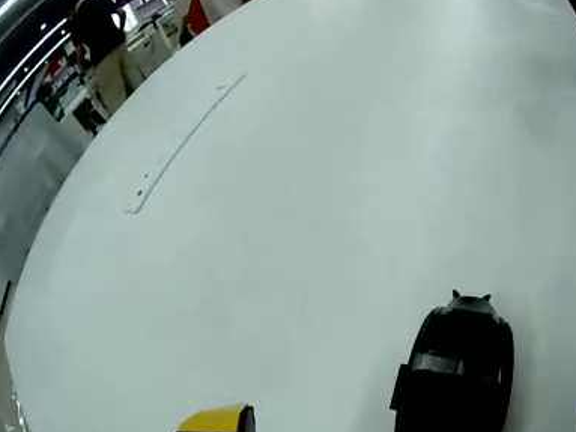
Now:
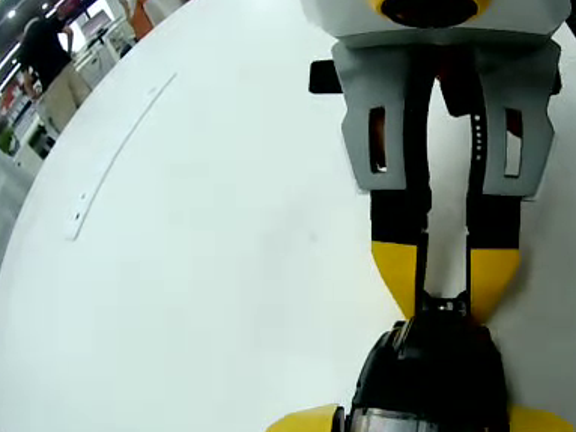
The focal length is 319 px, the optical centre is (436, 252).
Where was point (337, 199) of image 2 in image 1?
[396, 197]
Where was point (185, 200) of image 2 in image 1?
[254, 179]
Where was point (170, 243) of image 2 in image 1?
[237, 213]
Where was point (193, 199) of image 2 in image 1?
[262, 179]
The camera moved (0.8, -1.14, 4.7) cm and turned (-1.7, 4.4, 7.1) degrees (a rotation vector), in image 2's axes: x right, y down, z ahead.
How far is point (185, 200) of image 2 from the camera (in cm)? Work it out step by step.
In image 1: (254, 179)
Lens distortion: too large to triangulate
Depth by eye ≈ 21.3 cm
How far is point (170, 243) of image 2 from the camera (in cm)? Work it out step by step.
In image 1: (237, 213)
Lens distortion: too large to triangulate
Depth by eye ≈ 19.6 cm
